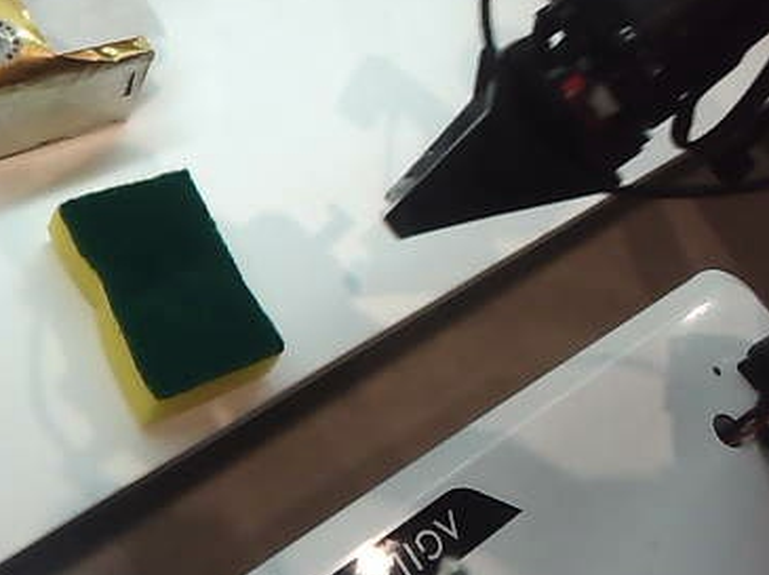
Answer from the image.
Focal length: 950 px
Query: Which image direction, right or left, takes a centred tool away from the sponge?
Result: right
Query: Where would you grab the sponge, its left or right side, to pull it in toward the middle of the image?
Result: right
